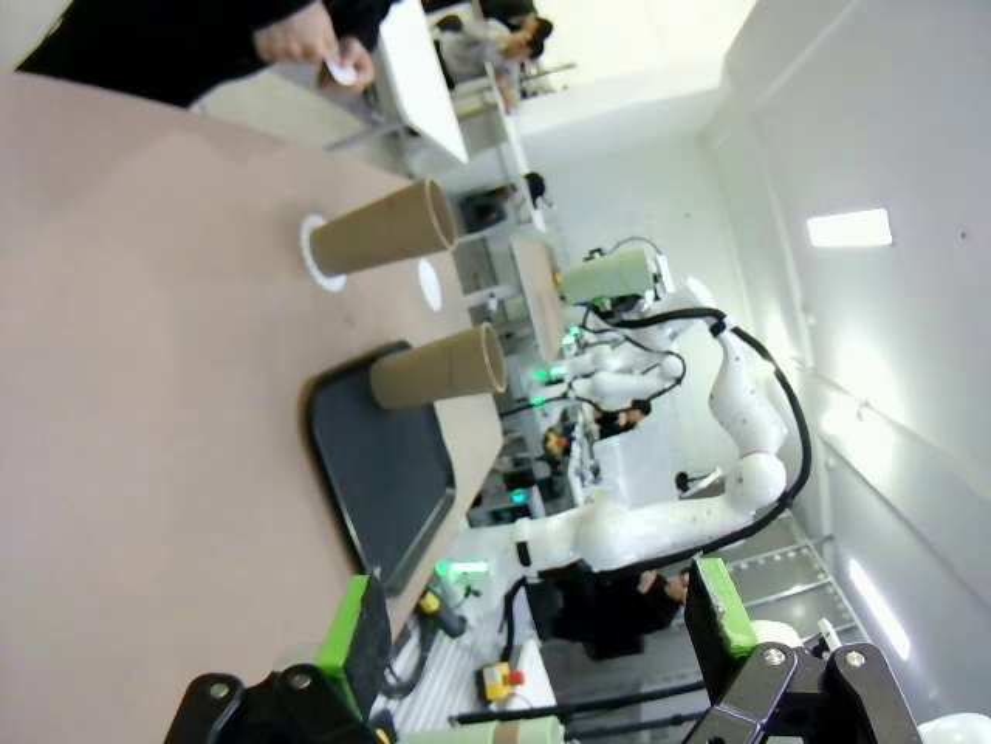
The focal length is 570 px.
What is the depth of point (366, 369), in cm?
70.1
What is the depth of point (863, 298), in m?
2.694
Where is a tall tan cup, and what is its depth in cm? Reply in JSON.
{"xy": [411, 223], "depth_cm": 59.0}
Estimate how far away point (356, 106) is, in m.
3.162
